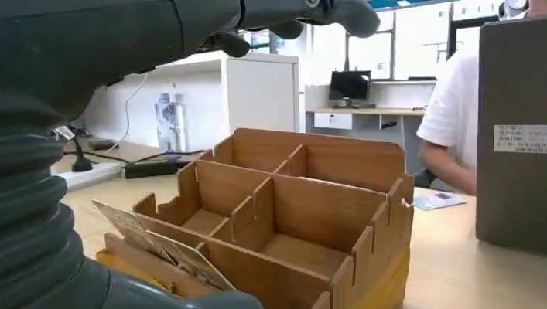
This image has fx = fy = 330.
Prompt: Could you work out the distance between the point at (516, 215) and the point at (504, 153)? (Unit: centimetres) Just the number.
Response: 7

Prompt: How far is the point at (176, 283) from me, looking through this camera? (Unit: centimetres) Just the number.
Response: 21

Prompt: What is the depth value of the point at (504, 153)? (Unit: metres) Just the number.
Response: 0.29

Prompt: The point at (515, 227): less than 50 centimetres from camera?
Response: yes

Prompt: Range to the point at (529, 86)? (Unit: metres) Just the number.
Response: 0.26

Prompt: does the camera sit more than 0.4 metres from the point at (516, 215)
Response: no

